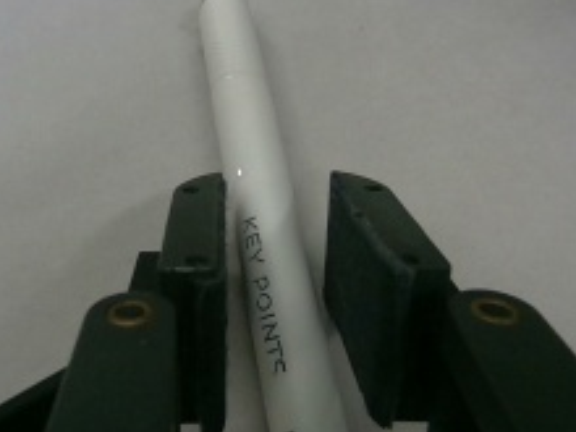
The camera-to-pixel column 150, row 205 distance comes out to 5 in.
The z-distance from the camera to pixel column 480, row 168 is 5 in.
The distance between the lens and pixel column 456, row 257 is 5 in.
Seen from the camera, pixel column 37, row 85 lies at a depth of 5 in.
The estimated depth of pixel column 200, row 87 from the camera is 5 in.
